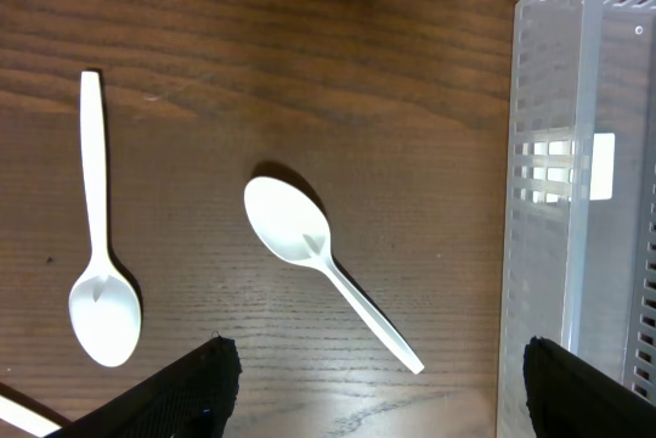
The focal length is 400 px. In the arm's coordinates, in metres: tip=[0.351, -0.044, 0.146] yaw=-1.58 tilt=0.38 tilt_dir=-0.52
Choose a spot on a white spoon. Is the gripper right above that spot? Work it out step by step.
White spoon: pixel (289, 223)
Where the gripper would land: (328, 245)
Error right in the picture ≈ -0.022 m
Error up in the picture ≈ 0.014 m
Picture right, in the arm's axes = (cos(yaw), sin(yaw)) = (cos(-1.58), sin(-1.58)) = (-0.009, -1.000)
Picture up, in the arm's axes = (-sin(yaw), cos(yaw)) = (1.000, -0.009)
Move = error right · picture right + error up · picture up = -0.022 · (-0.009, -1.000) + 0.014 · (1.000, -0.009) = (0.014, 0.022) m
New position = tip + move = (0.351, -0.044) + (0.014, 0.022) = (0.365, -0.022) m
Length of the move = √(0.014² + 0.022²) = 0.026 m
Lined up (within 0.02 m)? 0.026 ≥ 0.02, so no
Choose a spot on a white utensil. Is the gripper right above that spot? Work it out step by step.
White utensil: pixel (5, 409)
Where the gripper would land: (328, 245)
Error right in the picture ≈ -0.185 m
Error up in the picture ≈ -0.094 m
Picture right, in the arm's axes = (cos(yaw), sin(yaw)) = (cos(-1.58), sin(-1.58)) = (-0.009, -1.000)
Picture up, in the arm's axes = (-sin(yaw), cos(yaw)) = (1.000, -0.009)
Move = error right · picture right + error up · picture up = -0.185 · (-0.009, -1.000) + (-0.094) · (1.000, -0.009) = (-0.092, 0.186) m
New position = tip + move = (0.351, -0.044) + (-0.092, 0.186) = (0.259, 0.142) m
Length of the move = √((-0.092)² + 0.186²) = 0.208 m
Lined up (within 0.02 m)? 0.208 ≥ 0.02, so no
